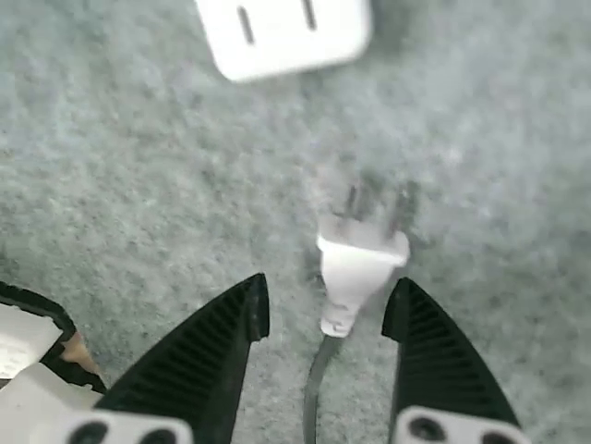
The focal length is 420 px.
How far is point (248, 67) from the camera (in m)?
0.080
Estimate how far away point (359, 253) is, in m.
0.112
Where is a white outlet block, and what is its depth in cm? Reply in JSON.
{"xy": [259, 39], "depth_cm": 7.7}
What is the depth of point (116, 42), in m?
0.104
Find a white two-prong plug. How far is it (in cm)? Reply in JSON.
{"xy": [362, 253], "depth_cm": 11.2}
